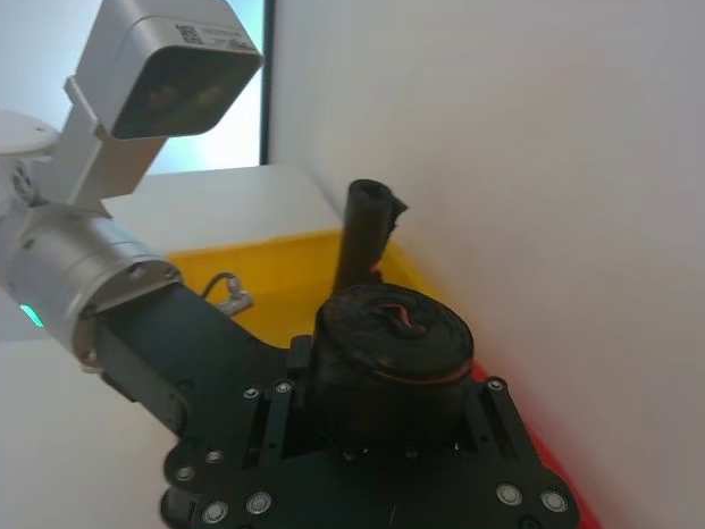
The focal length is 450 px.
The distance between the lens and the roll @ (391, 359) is 4.5 in.
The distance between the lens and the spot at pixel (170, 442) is 14.0 in.
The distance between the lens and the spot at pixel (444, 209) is 17.5 in.
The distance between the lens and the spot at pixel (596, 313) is 12.3 in.
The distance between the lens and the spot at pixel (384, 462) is 4.5 in.
